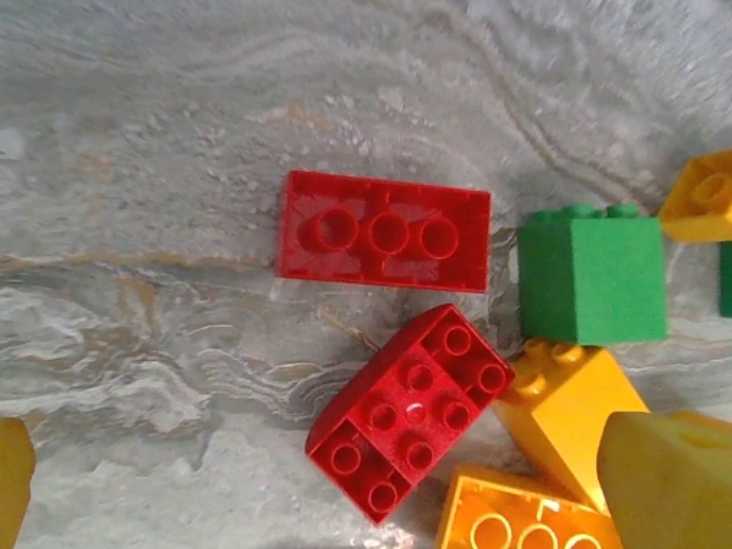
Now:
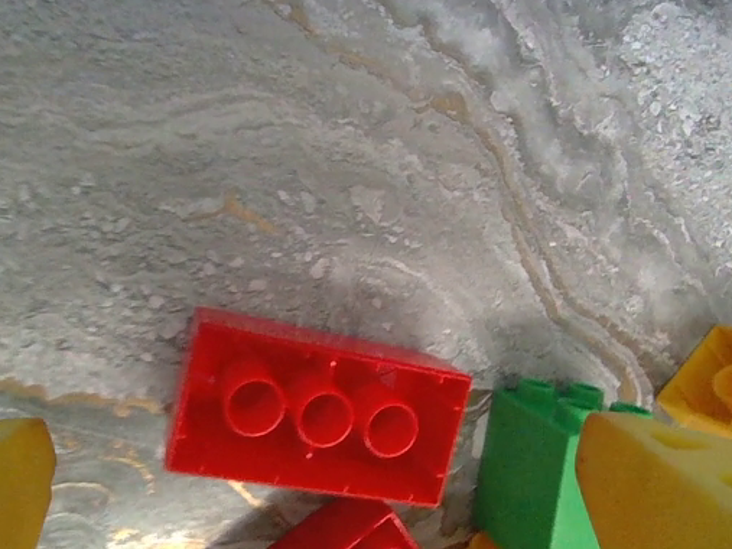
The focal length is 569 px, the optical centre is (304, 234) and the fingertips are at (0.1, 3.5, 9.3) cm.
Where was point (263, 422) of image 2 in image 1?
[344, 239]
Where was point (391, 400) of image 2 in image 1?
[434, 216]
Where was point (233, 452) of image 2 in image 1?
[328, 270]
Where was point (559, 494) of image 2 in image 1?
[574, 258]
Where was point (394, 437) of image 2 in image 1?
[442, 244]
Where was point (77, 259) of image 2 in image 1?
[193, 161]
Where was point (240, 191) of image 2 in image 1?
[298, 100]
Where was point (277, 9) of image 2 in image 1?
out of view
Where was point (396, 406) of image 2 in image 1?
[438, 220]
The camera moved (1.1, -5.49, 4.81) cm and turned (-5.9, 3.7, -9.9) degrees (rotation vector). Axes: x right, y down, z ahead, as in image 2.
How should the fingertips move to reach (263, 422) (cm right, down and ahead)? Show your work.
Same point in image 1: (344, 239)
Lens distortion: small
With the camera's turn undone = (344, 239) rotated by (5.9, -3.7, 9.9) degrees = (311, 184)
Disparity in y = 184 - 422 = -238 px
Pixels from centre = 184 - 234 = -50 px
Depth = (focal length × move down - pixels from centre × move ahead) / disparity = (569 × (-5.49) - (-50) × 4.81) / (-238) = (-3123.81 - (-240.5)) / (-238) = -2883.31 / (-238) = 12.1 cm
Right of the camera = (x - centre x) × depth / focal length = (263 - 304) × 12.1 / 569 = -0.9 cm
Down from the camera = (y - centre y) × depth / focal length = (422 - 234) × 12.1 / 569 = 4.0 cm
From the fingertips = (right, down, depth) - fingertips = (-0.9, 4.0, 12.1) - (0.1, 3.5, 9.3) = (-1.0, 0.5, 2.8) cm
Would the fingertips close on that exact spot? no
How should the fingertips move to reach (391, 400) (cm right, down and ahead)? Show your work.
Same point in image 1: (434, 216)
Lens distortion: small
With the camera's turn undone = (434, 216) rotated by (5.9, -3.7, 9.9) degrees = (403, 177)
Disparity in y = 177 - 400 = -223 px
Pixels from centre = 177 - 234 = -57 px
Depth = (focal length × move down - pixels from centre × move ahead) / disparity = (569 × (-5.49) - (-57) × 4.81) / (-223) = (-3123.81 - (-274.17)) / (-223) = -2849.64 / (-223) = 12.8 cm
Right of the camera = (x - centre x) × depth / focal length = (391 - 304) × 12.8 / 569 = 2.0 cm
Down from the camera = (y - centre y) × depth / focal length = (400 - 234) × 12.8 / 569 = 3.7 cm
From the fingertips = (right, down, depth) - fingertips = (2.0, 3.7, 12.8) - (0.1, 3.5, 9.3) = (1.9, 0.2, 3.5) cm
Would the fingertips close on that exact spot? no
